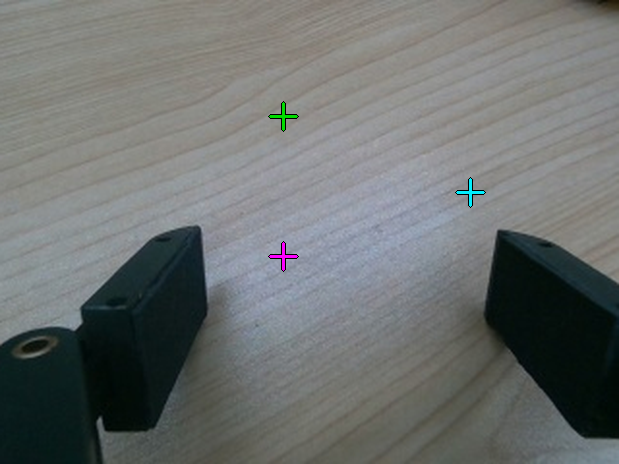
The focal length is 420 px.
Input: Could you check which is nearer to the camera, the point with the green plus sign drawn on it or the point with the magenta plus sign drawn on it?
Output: the point with the magenta plus sign drawn on it
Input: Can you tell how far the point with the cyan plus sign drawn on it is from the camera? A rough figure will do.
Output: 12 centimetres
